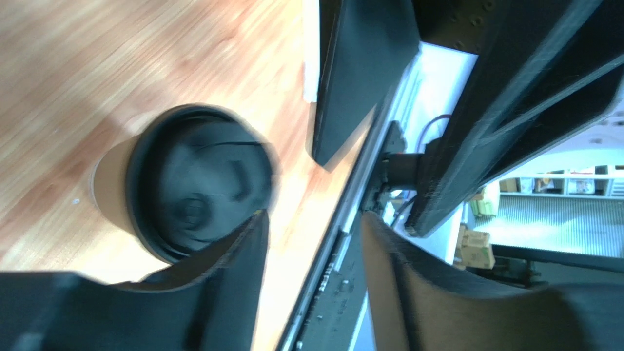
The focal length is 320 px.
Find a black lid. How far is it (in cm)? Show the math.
Pixel: (200, 169)
Endpoints: (130, 218), (252, 134)
Span in the image = √((252 - 130)² + (218 - 134)²) = 148 px
True span ≈ 7.4 cm
Distance = focal length × true span / span in the image = 320 × 7.4 / 148 = 16.0 cm
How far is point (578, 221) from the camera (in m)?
3.794
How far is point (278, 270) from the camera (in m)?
0.351
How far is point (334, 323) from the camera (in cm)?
43.3
